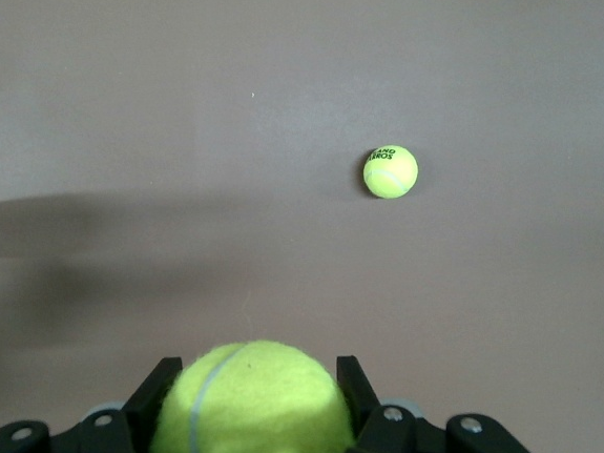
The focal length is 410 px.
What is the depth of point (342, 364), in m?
0.145
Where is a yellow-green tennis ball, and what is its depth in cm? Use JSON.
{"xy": [256, 406], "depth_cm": 10.2}
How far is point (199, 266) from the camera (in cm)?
56.1
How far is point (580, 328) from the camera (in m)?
0.610
